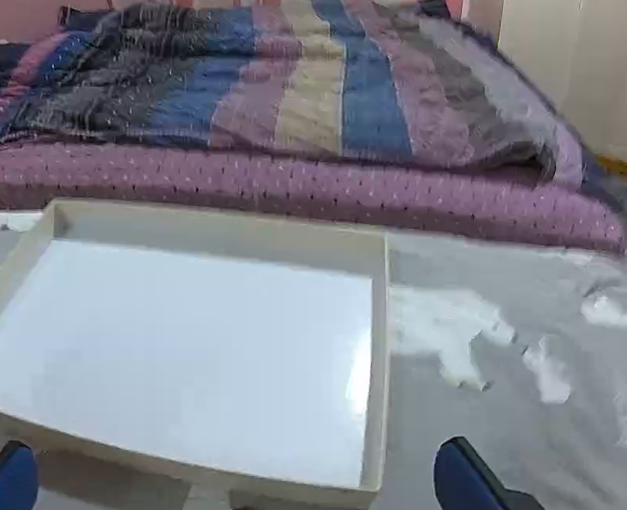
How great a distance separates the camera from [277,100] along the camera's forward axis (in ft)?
4.114

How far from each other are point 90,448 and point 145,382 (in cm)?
7.4

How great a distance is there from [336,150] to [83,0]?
7.026ft

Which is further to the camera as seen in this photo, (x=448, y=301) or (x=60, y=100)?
(x=60, y=100)

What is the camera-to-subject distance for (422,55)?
168.1 centimetres

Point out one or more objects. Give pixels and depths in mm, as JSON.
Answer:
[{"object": "grey cloth", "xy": [585, 413], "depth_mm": 334}, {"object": "white tray", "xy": [377, 350], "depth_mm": 357}]

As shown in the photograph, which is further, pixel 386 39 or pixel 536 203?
pixel 386 39

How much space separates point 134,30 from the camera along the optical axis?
1.651m

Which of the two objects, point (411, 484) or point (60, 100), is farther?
point (60, 100)

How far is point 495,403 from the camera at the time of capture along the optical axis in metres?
0.340

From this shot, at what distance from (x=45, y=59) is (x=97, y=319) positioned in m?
1.475

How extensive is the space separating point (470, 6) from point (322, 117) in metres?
1.933

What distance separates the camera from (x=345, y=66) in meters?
1.523

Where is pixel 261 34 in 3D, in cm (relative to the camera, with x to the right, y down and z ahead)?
(-16.6, -81.5, 164.6)

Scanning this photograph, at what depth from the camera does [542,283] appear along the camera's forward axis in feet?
1.474

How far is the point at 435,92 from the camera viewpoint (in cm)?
137.7

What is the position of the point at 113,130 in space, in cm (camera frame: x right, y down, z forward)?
(-50.9, -33.5, 115.1)

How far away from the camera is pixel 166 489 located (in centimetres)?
27.0
